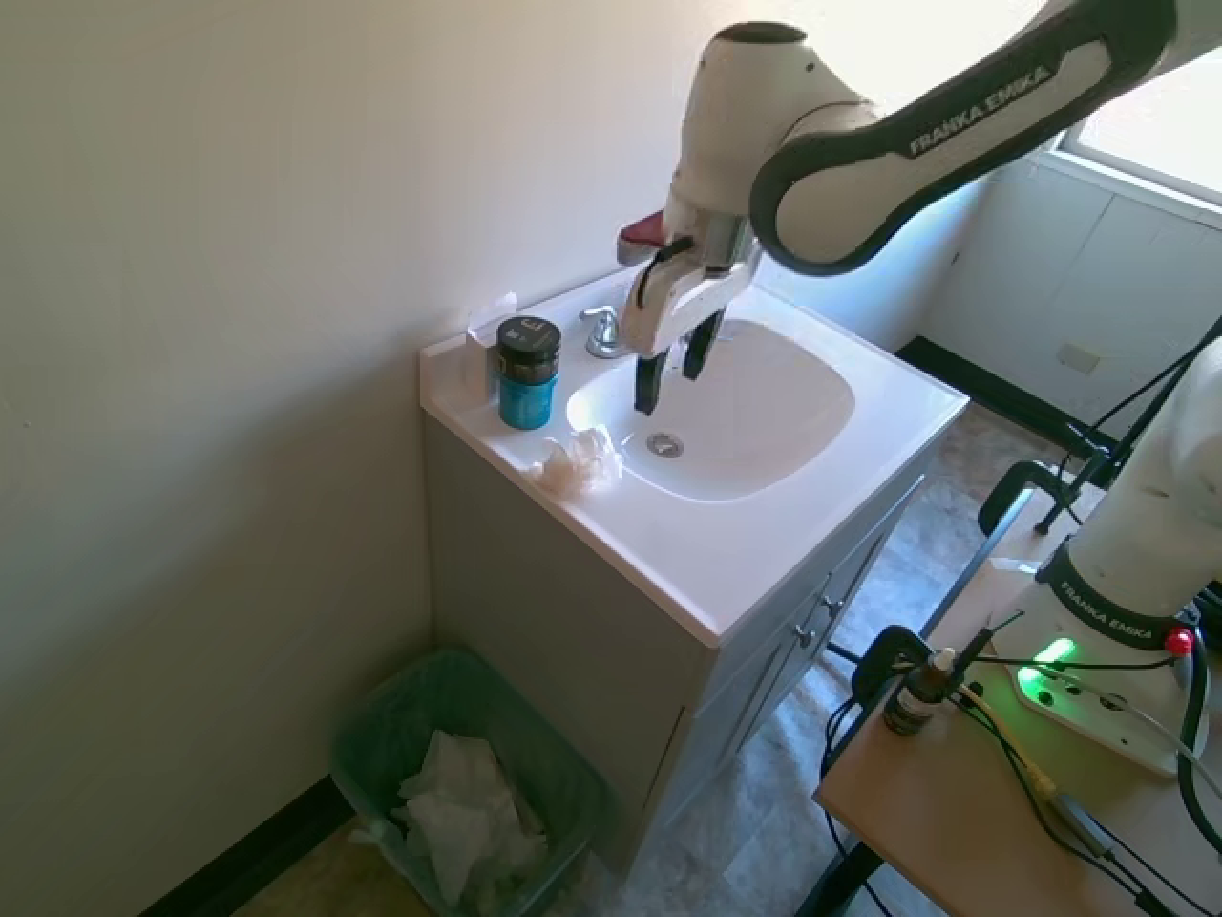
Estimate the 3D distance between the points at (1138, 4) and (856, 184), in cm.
17.0
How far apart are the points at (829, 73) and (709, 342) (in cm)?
29.0
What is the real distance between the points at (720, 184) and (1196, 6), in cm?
30.5
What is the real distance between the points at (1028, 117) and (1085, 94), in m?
0.031
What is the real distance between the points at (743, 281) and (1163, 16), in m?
0.387
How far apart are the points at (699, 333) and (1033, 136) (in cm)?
37.1
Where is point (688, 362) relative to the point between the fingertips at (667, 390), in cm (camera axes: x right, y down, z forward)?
2.4, -3.2, 1.6
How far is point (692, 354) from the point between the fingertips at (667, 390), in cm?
4.9
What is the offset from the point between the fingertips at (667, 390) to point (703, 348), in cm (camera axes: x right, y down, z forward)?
3.8, -4.4, -0.5
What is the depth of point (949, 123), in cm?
46.9
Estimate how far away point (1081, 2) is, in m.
0.435
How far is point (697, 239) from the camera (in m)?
0.639
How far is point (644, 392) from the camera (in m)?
0.751
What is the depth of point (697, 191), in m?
0.618
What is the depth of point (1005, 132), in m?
0.468
